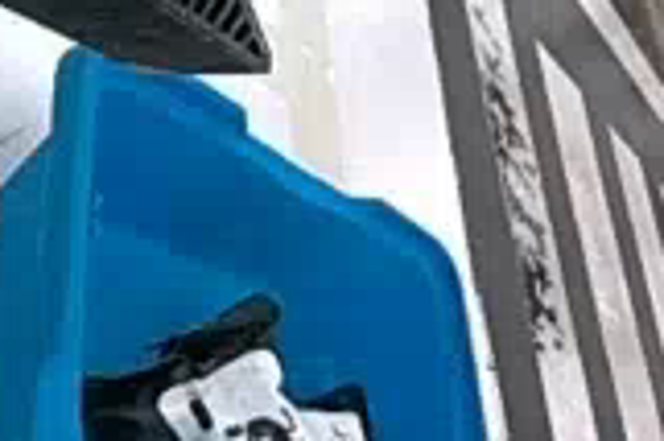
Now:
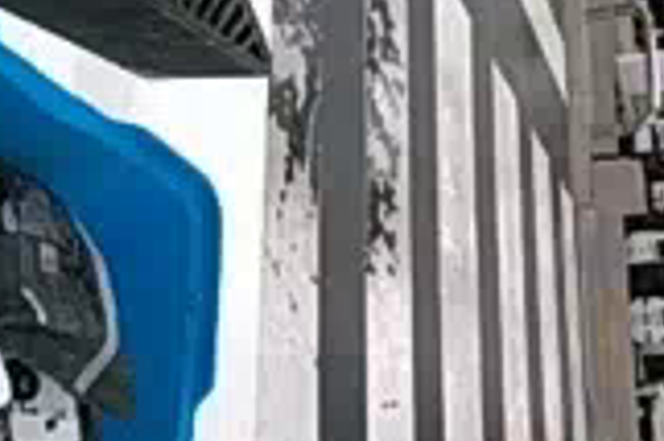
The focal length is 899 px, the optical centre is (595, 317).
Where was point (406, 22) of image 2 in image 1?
[523, 107]
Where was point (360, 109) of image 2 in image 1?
[500, 196]
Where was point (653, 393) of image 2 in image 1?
out of view
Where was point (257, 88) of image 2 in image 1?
[446, 162]
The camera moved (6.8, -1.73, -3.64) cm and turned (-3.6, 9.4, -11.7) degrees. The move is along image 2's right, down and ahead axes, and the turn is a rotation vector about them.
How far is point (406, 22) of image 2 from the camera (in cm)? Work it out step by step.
In image 1: (523, 107)
Lens distortion: small
Corrected for the turn = (523, 107) rotated by (3.6, -9.4, 11.7) degrees = (422, 15)
Disparity in x = 422 - 406 = 16 px
Pixels from centre = 422 - 595 = -173 px
Depth = (focal length * move right - pixels from centre * move ahead) / disparity = (899 * 6.8 - (-173) * (-3.64)) / 16 = (6113.2 - 629.72) / 16 = 5483.48 / 16 = 342.7 cm
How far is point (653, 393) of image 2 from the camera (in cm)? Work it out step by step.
In image 1: out of view, so can't triangulate
Estimated depth ≈ 942.4 cm
